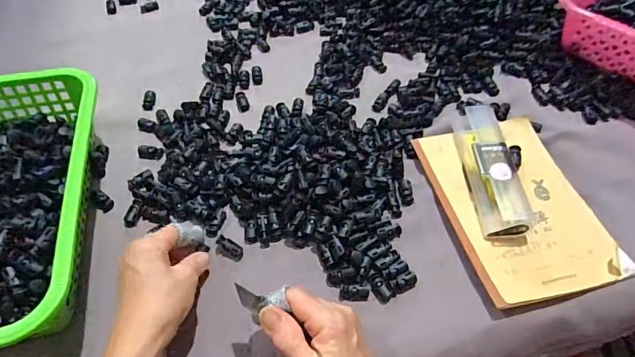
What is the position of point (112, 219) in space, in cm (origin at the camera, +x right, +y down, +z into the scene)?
(-21.6, 4.3, 44.4)

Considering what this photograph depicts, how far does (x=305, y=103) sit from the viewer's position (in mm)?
543

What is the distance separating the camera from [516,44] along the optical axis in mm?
567

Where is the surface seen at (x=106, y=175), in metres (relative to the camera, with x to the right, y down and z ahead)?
(-0.237, -0.003, 0.476)

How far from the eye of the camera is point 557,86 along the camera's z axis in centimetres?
53.2

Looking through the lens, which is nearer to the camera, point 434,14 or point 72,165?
point 72,165

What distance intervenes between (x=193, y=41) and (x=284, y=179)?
301 millimetres

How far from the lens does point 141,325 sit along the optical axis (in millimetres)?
304

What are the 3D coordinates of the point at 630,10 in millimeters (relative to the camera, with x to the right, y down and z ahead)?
(396, -212, 543)

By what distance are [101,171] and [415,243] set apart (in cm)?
35.3

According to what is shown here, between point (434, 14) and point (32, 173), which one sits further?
point (434, 14)

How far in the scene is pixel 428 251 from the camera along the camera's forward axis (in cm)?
43.1

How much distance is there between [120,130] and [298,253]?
27.0 cm

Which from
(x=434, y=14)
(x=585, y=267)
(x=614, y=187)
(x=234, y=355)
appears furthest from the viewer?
(x=434, y=14)

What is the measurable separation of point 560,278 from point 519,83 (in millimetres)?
266

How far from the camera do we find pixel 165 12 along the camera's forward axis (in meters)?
0.659

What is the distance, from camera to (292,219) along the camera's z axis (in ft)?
1.420

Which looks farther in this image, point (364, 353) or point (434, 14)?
point (434, 14)

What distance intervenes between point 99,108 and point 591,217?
571 millimetres

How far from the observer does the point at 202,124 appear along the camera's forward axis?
1.658ft

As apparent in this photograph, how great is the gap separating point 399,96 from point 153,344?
0.399 meters

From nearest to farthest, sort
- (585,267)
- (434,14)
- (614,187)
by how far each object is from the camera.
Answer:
(585,267) → (614,187) → (434,14)

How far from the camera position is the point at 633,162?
1.558ft
